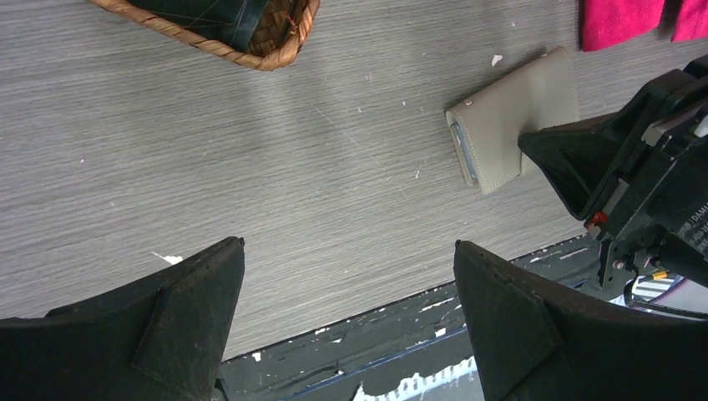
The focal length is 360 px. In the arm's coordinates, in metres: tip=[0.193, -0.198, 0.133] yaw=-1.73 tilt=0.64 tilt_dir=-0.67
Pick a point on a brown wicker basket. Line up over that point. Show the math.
Brown wicker basket: at (266, 58)
Spot straight below the gripper: (292, 177)
Error right in the picture ≈ -0.023 m
Error up in the picture ≈ 0.074 m
Picture right, in the arm's axes = (cos(yaw), sin(yaw)) = (cos(-1.73), sin(-1.73)) = (-0.159, -0.987)
Picture up, in the arm's axes = (-sin(yaw), cos(yaw)) = (0.987, -0.159)
Move = error right × picture right + error up × picture up = -0.023 × (-0.159, -0.987) + 0.074 × (0.987, -0.159) = (0.077, 0.011) m
Goal = tip + move = (0.193, -0.198) + (0.077, 0.011) = (0.270, -0.187) m
Distance to move = √(0.077² + 0.011²) = 0.078 m
Already lined up (within 0.02 m)? 0.078 ≥ 0.02, so no
